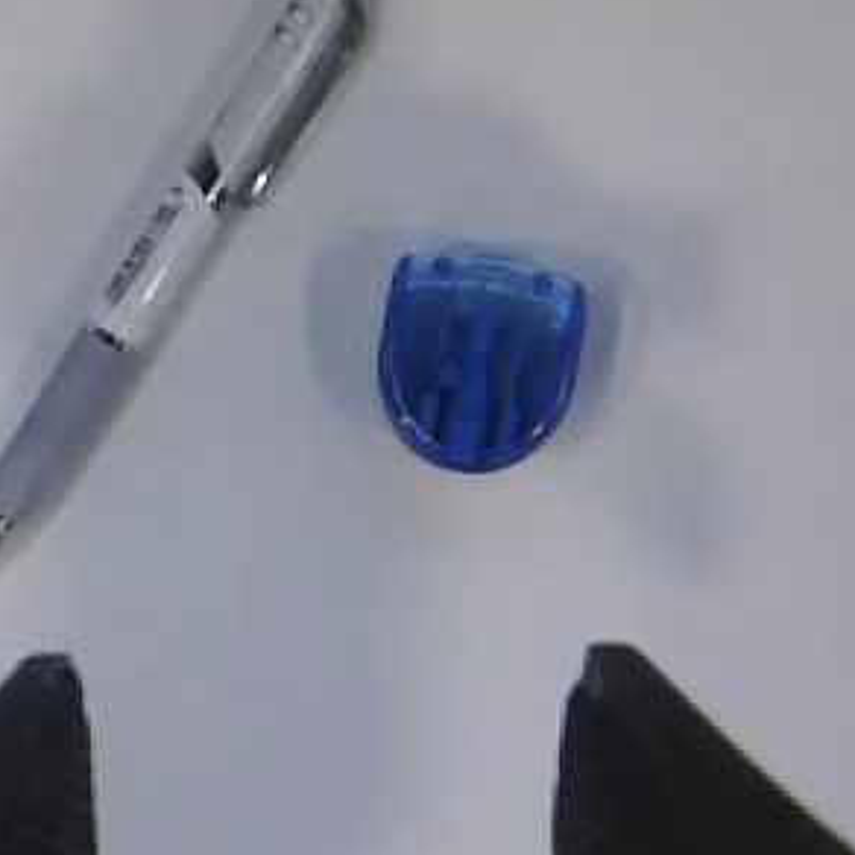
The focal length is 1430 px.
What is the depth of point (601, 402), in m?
0.272
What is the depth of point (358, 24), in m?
0.275
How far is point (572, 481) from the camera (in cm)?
27.2
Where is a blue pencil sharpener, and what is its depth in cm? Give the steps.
Position in the image: (484, 358)
Endpoints: (458, 469), (497, 253)
Apparent span = √((497 − 458)² + (469 − 253)²) = 219 px
Physical span ≈ 4.1 cm
Distance from the camera = focal length × physical span ÷ apparent span = 1430 × 4.1 ÷ 219 = 26.8 cm
